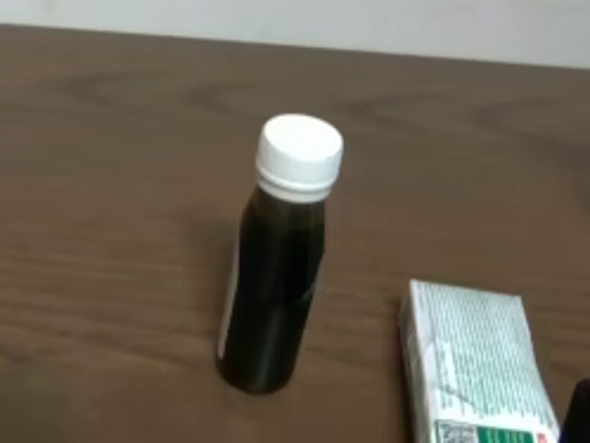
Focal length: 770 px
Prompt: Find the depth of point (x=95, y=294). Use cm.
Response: Roughly 35.0 cm

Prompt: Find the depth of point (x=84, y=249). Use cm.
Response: Roughly 37.5 cm

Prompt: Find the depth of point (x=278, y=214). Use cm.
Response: Roughly 28.0 cm

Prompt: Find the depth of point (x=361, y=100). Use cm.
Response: Roughly 56.0 cm

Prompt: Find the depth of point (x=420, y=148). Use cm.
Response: Roughly 51.8 cm

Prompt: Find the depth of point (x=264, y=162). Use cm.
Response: Roughly 27.4 cm

